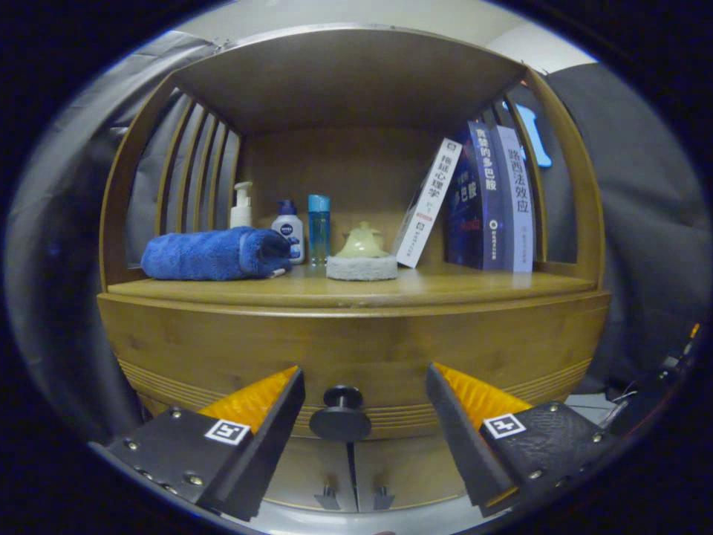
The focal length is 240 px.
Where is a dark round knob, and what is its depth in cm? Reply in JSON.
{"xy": [341, 424], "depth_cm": 11.5}
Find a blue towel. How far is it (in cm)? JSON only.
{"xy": [238, 253], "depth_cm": 22.4}
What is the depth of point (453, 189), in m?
0.41
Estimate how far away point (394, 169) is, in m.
0.49
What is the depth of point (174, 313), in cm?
14.2
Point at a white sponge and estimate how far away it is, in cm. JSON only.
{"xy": [361, 268], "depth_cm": 22.7}
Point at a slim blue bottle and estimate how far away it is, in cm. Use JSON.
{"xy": [318, 203], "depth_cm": 41.2}
